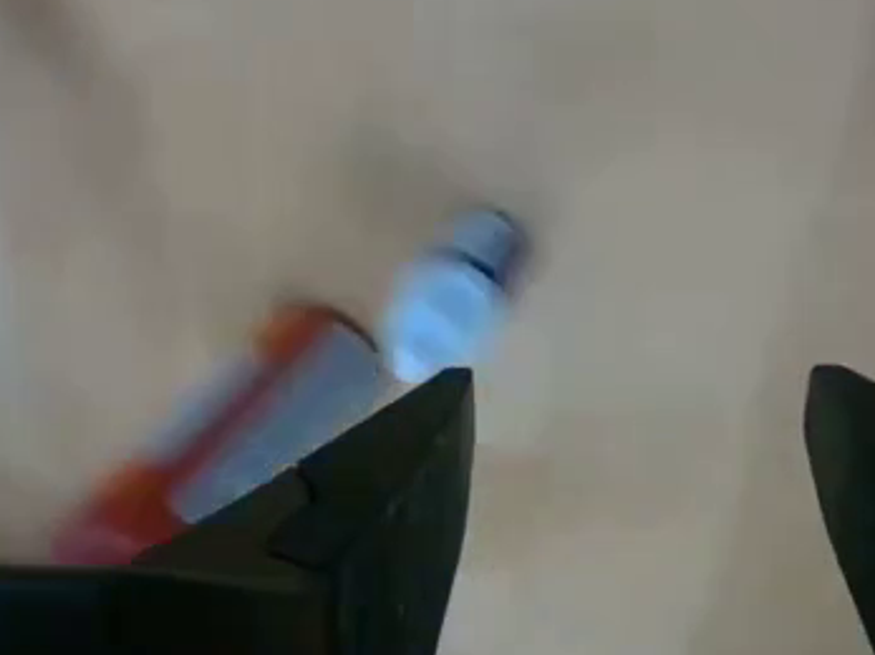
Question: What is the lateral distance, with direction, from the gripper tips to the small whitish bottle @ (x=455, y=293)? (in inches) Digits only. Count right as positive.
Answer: -1.0

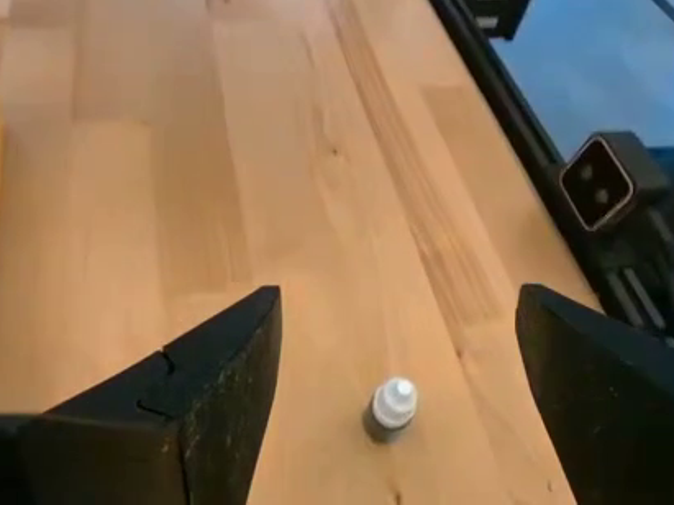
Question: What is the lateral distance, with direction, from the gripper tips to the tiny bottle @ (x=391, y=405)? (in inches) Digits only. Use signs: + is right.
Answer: 0.5

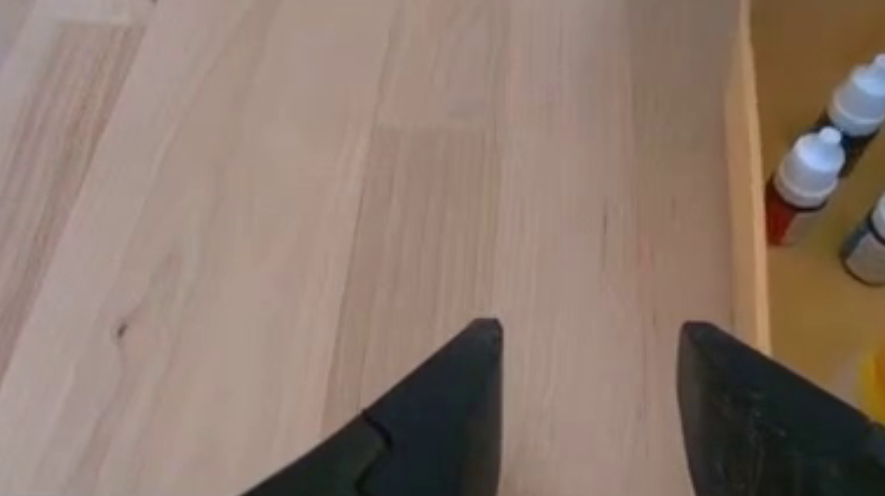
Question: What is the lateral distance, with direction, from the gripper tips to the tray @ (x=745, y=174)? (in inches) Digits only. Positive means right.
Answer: 1.9

